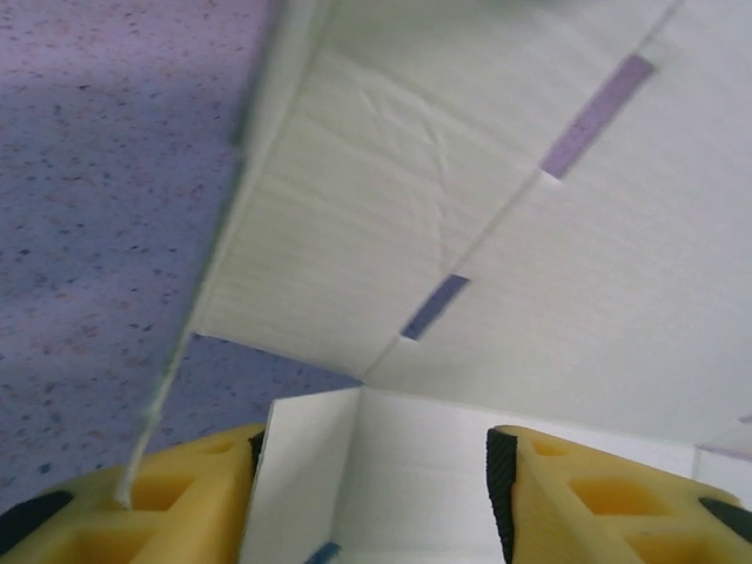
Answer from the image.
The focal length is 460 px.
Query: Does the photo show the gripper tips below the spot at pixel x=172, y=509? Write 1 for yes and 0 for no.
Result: 0.
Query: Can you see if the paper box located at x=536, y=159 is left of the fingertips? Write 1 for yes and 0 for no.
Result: 0
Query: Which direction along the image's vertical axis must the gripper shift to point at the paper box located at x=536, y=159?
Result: Direction: up.
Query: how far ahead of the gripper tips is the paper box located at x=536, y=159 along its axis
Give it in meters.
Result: Approx. 0.006 meters.
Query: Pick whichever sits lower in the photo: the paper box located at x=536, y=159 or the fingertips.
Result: In the photo, the fingertips appear lower than the paper box located at x=536, y=159.
